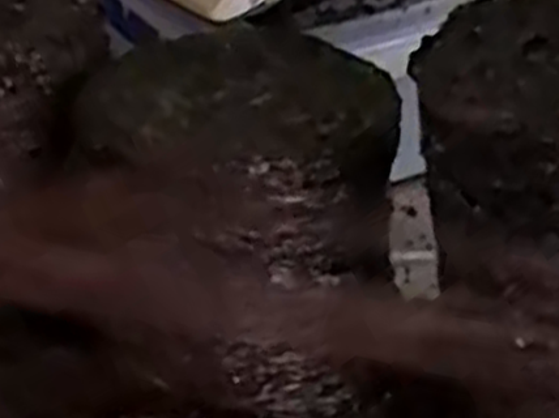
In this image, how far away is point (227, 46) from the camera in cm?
72.5

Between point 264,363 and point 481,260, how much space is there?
0.565 feet

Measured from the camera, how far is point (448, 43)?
1.918ft

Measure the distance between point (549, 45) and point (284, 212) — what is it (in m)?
0.169

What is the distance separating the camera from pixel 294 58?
0.721m

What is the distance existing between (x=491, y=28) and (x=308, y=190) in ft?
0.450

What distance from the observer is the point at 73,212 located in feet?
2.147

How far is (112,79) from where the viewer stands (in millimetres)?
678

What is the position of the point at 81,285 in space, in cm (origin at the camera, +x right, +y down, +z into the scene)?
(-12.9, 5.0, 66.6)

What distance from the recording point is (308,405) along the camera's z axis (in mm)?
668

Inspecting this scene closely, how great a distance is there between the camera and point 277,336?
63.8 centimetres

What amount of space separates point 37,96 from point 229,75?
12.5 centimetres

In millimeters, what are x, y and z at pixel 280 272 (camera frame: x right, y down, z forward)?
(0, 38, 615)

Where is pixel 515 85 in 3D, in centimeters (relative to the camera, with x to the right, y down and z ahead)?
(11.7, -6.1, 52.4)

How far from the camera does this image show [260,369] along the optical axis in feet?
2.096

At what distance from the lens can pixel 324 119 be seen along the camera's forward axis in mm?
631
